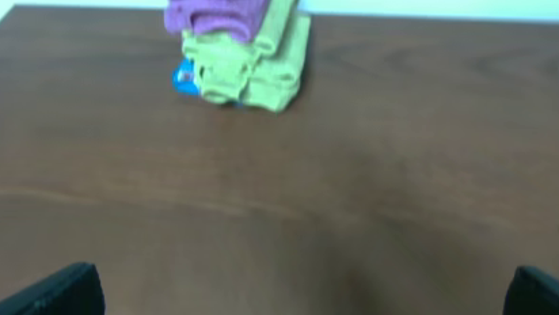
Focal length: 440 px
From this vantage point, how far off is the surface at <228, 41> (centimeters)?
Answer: Close to 47.8 cm.
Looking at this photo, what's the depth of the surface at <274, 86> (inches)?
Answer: That's 20.2 in.
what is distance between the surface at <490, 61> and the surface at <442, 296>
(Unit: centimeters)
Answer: They're about 33.8 cm apart.
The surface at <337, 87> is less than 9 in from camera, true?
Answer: No
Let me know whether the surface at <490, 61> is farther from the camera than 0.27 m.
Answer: Yes
